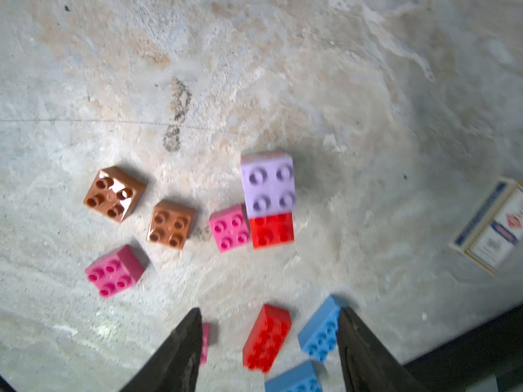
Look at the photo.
Query: Going by the picture, should the small pink brick at pixel column 115, row 271 be shifted left or right to make it less off-centre?
Result: right
Query: If I stand where the camera is, which way do I move my hand to go from the small pink brick at pixel column 115, row 271 to the blue brick at pixel column 298, row 380, right or left?
Result: right
Query: Picture a shutter sliding down over the image from the top. Which gets covered first: the lilac lego brick at pixel column 265, row 168 or the blue brick at pixel column 298, row 380?
Result: the lilac lego brick
Query: After rotating the image 180 degrees, would the lilac lego brick at pixel column 265, row 168 be shown lower than the small pink brick at pixel column 115, row 271?
Result: yes
Query: Turn the image upside down: which of the small pink brick at pixel column 115, row 271 or the blue brick at pixel column 298, row 380 would now appear higher?
Result: the blue brick
